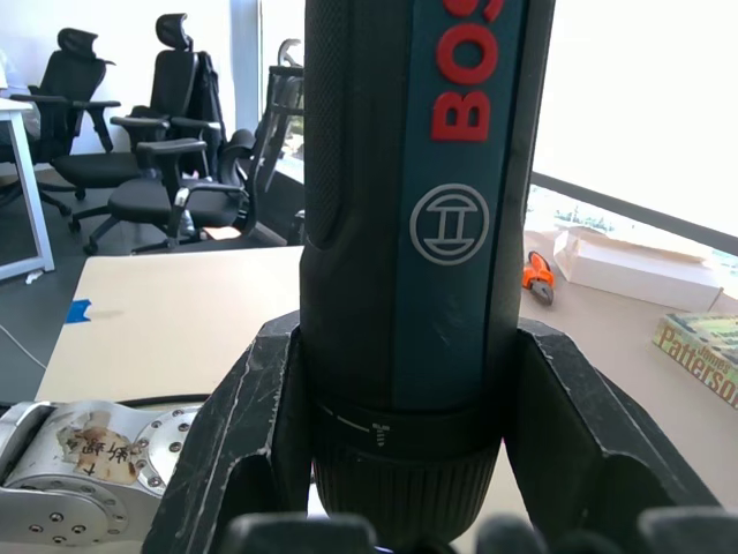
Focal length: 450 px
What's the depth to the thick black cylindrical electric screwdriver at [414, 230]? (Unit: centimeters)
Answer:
6.3
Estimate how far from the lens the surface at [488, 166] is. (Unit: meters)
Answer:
0.063
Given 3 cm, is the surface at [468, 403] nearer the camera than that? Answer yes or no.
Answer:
No
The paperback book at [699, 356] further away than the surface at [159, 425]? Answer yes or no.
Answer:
Yes
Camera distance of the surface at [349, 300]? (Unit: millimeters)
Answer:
68
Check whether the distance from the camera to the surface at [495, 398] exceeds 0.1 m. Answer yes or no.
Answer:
No
